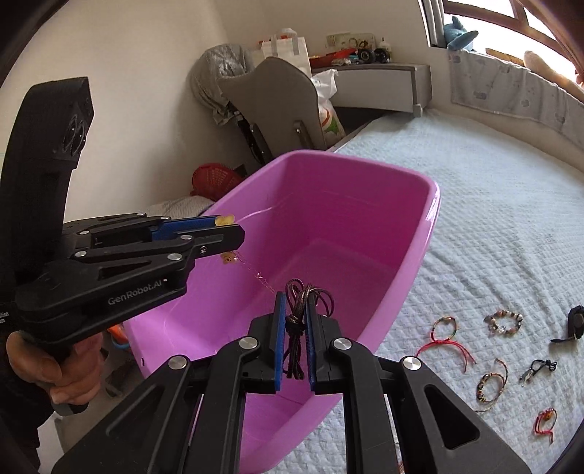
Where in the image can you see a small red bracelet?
(546,423)

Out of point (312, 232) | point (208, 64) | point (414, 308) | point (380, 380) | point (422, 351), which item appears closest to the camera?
point (380, 380)

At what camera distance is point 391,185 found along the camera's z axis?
0.268m

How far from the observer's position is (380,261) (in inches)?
14.51

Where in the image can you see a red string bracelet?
[444, 337]

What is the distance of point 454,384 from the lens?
0.211 meters

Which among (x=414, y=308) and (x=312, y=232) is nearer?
(x=414, y=308)

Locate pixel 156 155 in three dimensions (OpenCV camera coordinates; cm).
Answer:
(-71.6, -48.9, 93.7)

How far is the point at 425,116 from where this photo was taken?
0.791 metres

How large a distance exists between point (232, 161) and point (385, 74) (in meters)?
1.011

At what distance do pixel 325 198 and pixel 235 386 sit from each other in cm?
33.9

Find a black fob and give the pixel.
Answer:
(577, 323)

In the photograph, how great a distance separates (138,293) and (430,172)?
2.185 feet

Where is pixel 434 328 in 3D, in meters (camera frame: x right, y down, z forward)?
(0.211, 0.119, 0.273)

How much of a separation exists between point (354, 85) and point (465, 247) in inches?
31.08

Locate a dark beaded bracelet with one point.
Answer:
(491, 385)

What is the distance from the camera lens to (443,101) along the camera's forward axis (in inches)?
31.50

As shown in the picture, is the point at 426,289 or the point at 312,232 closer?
the point at 426,289

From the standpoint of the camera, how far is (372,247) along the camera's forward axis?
0.363 m

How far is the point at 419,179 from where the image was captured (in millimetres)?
230

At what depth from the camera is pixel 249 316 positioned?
0.374m
